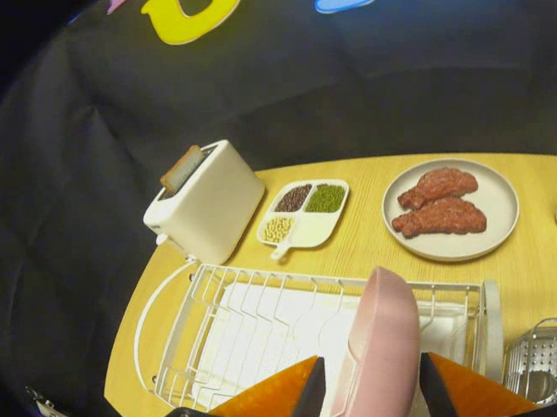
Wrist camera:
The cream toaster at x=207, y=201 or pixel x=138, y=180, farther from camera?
Pixel x=138, y=180.
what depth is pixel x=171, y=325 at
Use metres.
0.485 m.
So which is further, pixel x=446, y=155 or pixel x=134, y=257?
Pixel x=134, y=257.
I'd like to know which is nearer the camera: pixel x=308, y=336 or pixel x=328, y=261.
Pixel x=308, y=336.
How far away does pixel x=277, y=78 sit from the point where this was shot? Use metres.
0.536 m.
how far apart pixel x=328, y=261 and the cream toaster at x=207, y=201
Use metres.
0.252 m.
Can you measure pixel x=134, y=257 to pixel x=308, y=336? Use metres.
0.889 m.
